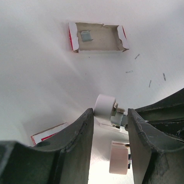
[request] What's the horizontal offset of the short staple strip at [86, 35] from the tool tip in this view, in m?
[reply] About 0.032 metres to the left, I think.
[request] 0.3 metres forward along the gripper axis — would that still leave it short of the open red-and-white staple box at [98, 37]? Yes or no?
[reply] No.
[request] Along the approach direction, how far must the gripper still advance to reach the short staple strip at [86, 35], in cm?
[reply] 11.7 centimetres more.
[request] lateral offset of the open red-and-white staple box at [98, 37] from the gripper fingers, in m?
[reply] Looks like 0.017 metres to the left.
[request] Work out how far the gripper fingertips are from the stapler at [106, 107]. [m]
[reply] About 0.008 metres.
